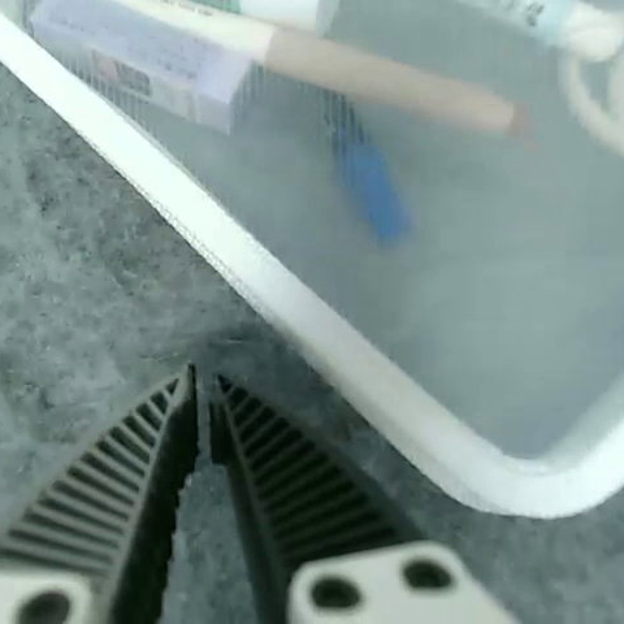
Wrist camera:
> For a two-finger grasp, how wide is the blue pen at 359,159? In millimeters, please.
approx. 13 millimeters
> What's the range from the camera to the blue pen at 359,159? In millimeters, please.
approx. 160 millimeters
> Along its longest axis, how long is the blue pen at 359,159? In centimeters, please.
approx. 4.6 centimeters
